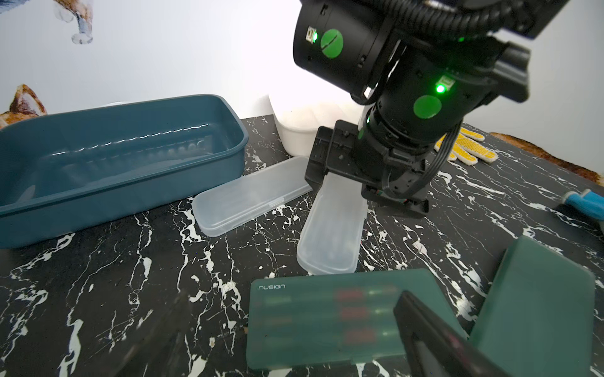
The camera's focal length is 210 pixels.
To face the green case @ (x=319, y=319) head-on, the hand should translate 0.023 m to the right and 0.115 m down.
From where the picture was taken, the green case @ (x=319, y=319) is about 0.204 m away.
